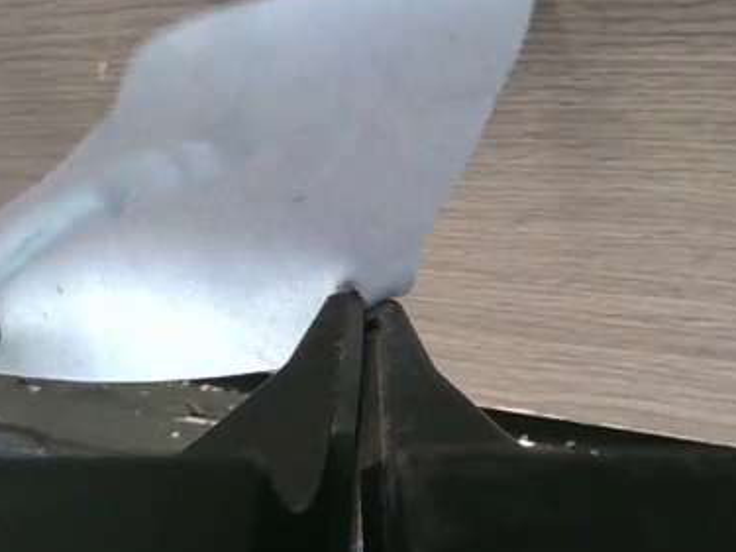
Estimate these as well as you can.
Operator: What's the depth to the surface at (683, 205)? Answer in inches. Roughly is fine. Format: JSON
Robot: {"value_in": 9}
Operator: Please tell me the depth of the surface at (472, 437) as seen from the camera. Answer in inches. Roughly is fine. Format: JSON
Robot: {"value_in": 3}
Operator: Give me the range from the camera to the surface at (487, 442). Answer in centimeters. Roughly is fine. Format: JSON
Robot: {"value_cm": 9}
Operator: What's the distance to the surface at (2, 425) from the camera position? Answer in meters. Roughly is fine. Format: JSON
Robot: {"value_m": 0.41}
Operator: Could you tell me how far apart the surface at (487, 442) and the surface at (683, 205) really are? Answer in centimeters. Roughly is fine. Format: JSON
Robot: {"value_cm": 16}
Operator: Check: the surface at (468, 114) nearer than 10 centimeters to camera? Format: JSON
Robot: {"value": false}
